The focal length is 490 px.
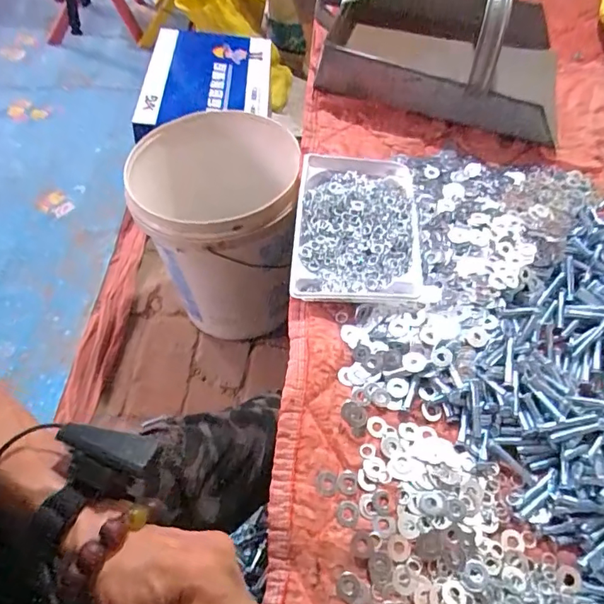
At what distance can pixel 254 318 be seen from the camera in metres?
0.933

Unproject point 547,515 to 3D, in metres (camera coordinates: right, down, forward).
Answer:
(0.228, 0.198, 0.455)

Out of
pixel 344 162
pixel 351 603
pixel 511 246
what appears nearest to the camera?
pixel 351 603

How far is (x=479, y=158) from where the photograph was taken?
71.8 cm

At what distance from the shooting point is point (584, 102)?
77.3 cm

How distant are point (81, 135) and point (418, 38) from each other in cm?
78.9

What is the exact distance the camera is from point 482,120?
70.4cm

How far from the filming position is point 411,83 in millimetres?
678

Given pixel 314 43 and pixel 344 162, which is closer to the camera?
pixel 344 162

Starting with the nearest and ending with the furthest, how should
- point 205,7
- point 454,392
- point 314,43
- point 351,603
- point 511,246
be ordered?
point 351,603 < point 454,392 < point 511,246 < point 314,43 < point 205,7

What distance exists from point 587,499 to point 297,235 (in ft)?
1.331

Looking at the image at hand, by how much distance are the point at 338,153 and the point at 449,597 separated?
1.781 ft

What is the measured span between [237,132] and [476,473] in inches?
24.90

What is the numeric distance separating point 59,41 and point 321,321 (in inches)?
49.58

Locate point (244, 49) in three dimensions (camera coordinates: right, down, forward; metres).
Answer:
(-0.122, -0.533, 1.035)

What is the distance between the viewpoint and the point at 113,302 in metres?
1.022

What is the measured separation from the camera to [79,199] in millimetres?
1130

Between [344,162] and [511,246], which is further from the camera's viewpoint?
[344,162]

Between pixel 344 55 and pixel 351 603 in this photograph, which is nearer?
pixel 351 603

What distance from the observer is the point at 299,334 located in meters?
0.545

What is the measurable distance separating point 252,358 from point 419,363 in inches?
20.81

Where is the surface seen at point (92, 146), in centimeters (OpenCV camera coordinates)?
(-48.6, -36.1, 113.7)

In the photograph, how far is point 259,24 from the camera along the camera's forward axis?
1311 mm
